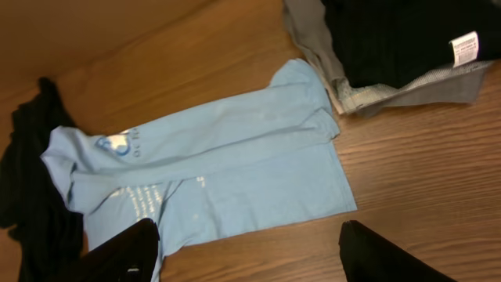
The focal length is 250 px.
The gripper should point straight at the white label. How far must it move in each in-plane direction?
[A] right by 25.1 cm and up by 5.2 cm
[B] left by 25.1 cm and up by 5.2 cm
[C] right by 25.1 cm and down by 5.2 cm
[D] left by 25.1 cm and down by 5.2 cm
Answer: A
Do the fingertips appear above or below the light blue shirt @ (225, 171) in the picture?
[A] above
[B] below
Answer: B
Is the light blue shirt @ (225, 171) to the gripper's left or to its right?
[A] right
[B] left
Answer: B
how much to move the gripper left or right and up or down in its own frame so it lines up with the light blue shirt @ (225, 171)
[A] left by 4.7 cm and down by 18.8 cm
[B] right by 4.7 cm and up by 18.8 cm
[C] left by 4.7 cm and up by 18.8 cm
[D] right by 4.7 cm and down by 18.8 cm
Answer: A
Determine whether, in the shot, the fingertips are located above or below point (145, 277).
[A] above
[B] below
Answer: A
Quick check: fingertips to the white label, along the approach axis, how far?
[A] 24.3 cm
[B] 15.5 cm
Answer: A
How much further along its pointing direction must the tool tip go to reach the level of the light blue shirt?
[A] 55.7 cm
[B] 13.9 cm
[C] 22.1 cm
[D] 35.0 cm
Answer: D
